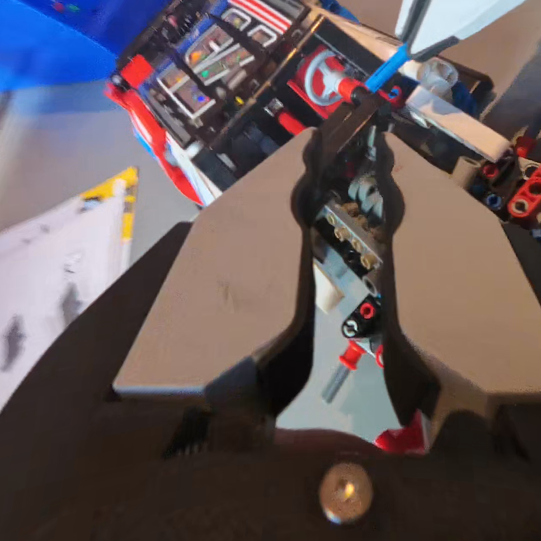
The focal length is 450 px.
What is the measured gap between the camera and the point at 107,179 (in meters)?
0.33

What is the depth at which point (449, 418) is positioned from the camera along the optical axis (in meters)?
0.06

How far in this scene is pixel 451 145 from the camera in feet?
0.47

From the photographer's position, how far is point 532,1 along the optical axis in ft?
0.57

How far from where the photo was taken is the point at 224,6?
193 mm

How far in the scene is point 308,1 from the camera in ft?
0.65

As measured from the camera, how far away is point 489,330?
7.0 cm

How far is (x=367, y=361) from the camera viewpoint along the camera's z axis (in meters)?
0.18
